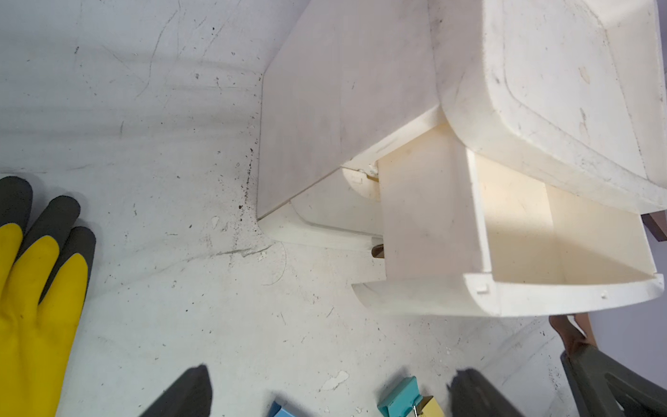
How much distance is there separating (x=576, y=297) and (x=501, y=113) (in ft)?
0.39

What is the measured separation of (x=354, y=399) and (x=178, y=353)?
184mm

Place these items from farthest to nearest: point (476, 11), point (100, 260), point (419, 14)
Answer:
point (100, 260)
point (419, 14)
point (476, 11)

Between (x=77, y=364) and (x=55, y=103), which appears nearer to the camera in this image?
(x=77, y=364)

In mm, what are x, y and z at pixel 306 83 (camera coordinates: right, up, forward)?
(-22, 96, 263)

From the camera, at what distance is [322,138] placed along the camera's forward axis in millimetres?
229

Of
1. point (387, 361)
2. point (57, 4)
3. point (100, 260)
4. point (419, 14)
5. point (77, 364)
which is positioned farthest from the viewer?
point (387, 361)

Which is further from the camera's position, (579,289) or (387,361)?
(387,361)

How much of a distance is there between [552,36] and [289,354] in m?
0.32

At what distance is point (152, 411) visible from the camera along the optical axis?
0.08 m

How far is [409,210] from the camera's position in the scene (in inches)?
6.79

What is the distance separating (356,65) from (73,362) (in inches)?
10.80

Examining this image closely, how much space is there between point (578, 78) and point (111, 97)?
1.229ft

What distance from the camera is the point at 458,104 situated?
13.7 centimetres

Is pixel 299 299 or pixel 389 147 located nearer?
pixel 389 147

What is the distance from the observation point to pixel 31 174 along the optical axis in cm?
24.2

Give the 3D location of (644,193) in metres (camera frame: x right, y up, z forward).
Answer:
(0.223, 0.010, 0.226)

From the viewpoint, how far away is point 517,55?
17.1cm

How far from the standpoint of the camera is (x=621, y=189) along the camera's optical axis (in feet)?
0.66

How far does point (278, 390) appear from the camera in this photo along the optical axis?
0.986 ft

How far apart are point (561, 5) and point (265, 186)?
279mm

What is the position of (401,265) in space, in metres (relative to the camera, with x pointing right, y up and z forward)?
(0.037, -0.029, 0.174)

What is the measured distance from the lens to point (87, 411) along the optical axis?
22.8 cm
